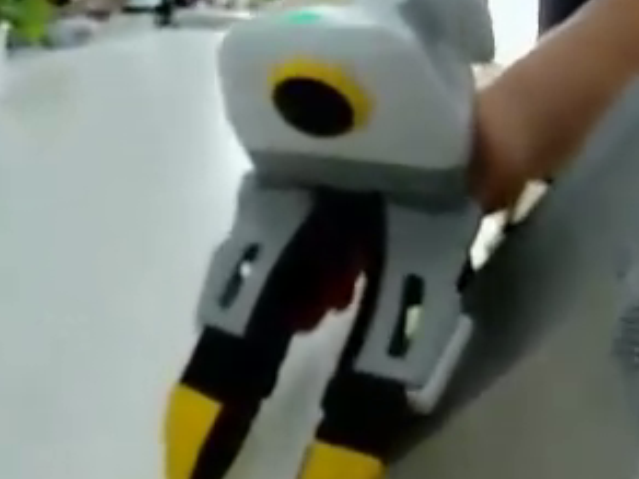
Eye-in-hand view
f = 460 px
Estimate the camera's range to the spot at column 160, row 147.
About 430 mm

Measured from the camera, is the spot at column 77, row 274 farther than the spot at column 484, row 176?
Yes

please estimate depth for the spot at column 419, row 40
About 114 mm

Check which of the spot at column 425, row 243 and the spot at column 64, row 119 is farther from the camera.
The spot at column 64, row 119

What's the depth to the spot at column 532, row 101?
About 197 mm

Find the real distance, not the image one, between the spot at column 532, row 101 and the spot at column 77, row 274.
About 257 mm

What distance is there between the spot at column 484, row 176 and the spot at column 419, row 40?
About 86 mm

